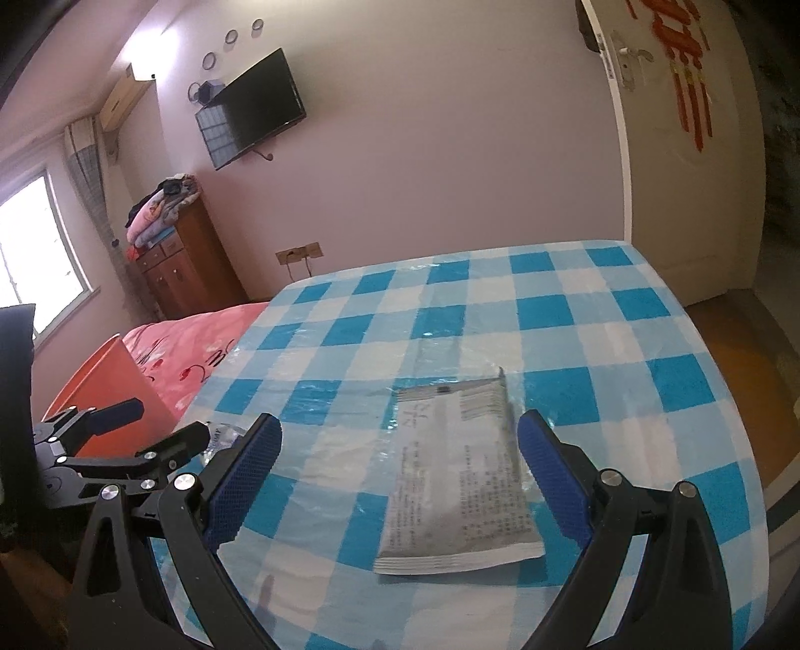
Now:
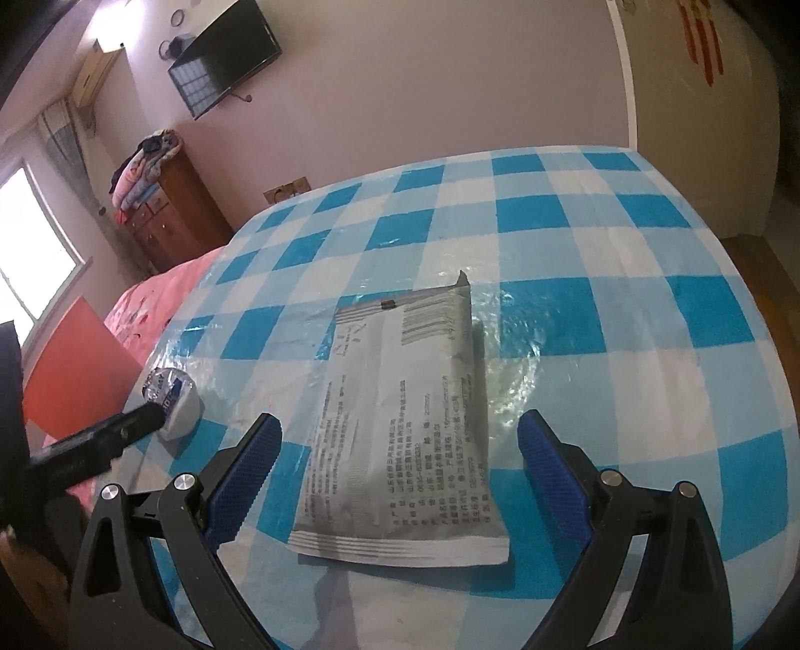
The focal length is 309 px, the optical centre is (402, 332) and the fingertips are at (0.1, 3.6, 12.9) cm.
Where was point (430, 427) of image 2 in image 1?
[490, 474]
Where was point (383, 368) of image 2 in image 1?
[450, 437]
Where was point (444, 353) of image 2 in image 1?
[495, 427]
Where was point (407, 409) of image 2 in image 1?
[472, 464]
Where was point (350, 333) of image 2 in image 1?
[416, 410]
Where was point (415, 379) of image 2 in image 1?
[476, 444]
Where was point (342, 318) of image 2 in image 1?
[402, 397]
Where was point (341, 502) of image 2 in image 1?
[424, 531]
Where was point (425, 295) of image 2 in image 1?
[475, 385]
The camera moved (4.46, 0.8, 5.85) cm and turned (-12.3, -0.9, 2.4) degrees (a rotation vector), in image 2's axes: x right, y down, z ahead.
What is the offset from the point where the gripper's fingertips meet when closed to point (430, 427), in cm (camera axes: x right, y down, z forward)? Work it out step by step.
Match in image 1: (490, 474)
Lens distortion: too large to triangulate
Depth by eye: about 11.1 cm
Right of the camera = (x - centre x) * depth / focal length = (430 - 402) * 11.1 / 309 = 1.0 cm
Down from the camera = (y - centre y) * depth / focal length = (427 - 332) * 11.1 / 309 = 3.4 cm
Offset = (right, down, depth) - fingertips = (1.0, 3.4, 11.1) - (0.1, 3.6, 12.9) = (0.9, -0.2, -1.8) cm
Between the fingers? yes
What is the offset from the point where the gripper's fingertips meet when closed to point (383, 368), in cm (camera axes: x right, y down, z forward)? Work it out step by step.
Match in image 1: (450, 437)
Lens distortion: small
With the camera's turn undone = (450, 437) rotated by (12.3, 0.9, -2.4) degrees = (455, 365)
Parallax in x = 455 - 383 = 72 px
Pixels from centre = 455 - 402 = 53 px
Depth = (focal length * move right - pixels from centre * move ahead) / parallax = (309 * 4.46 - 53 * 5.85) / 72 = (1378.14 - 310.05) / 72 = 1068.09 / 72 = 14.8 cm
Right of the camera = (x - centre x) * depth / focal length = (383 - 402) * 14.8 / 309 = -0.9 cm
Down from the camera = (y - centre y) * depth / focal length = (368 - 332) * 14.8 / 309 = 1.7 cm
Offset = (right, down, depth) - fingertips = (-0.9, 1.7, 14.8) - (0.1, 3.6, 12.9) = (-1.0, -1.9, 1.9) cm
Between the fingers? no
